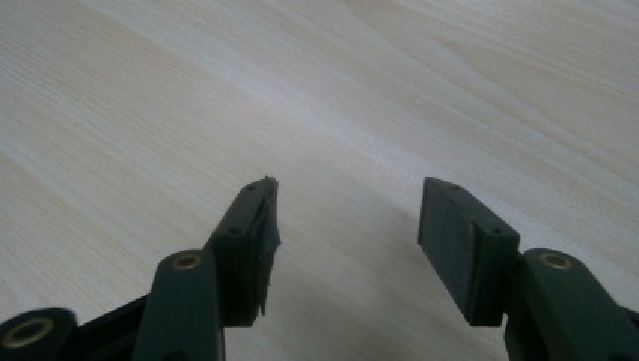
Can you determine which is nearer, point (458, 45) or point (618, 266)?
point (618, 266)

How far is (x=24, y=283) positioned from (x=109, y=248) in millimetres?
38

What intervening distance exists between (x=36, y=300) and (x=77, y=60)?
0.109 metres

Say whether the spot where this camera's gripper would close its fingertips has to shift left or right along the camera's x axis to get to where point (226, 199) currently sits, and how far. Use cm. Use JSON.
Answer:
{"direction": "left", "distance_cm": 4.7}

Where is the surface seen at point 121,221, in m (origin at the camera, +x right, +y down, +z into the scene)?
(-0.084, 0.017, 0.138)

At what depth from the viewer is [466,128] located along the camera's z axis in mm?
134

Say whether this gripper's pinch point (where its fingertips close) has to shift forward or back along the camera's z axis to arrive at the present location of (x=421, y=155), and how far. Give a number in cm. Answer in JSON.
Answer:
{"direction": "forward", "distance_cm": 2.1}

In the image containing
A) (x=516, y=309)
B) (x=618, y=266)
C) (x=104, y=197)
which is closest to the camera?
(x=516, y=309)

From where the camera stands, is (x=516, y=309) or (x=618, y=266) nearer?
(x=516, y=309)

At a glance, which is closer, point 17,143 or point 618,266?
point 618,266

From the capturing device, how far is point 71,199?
0.466ft

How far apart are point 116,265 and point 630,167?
0.684ft

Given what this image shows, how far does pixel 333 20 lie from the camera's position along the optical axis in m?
0.150

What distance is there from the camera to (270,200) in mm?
89

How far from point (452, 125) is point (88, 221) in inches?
6.29

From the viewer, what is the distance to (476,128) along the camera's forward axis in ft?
0.440

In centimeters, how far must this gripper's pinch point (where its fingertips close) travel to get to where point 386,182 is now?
2.9

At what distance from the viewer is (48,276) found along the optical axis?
136mm

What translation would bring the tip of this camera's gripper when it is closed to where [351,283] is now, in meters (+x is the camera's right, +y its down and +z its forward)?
(0.004, 0.031, 0.013)

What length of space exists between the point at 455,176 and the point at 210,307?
0.356 ft

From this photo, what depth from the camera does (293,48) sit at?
14.8 centimetres

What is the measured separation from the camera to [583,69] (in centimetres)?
13.5

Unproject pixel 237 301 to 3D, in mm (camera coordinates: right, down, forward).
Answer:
(-18, 27, 72)

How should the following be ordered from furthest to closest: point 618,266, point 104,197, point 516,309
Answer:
point 104,197
point 618,266
point 516,309

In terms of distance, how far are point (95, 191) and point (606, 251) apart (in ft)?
0.678

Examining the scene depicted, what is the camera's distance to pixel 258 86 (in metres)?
0.146

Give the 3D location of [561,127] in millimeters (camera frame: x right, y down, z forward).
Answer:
(99, -22, 131)
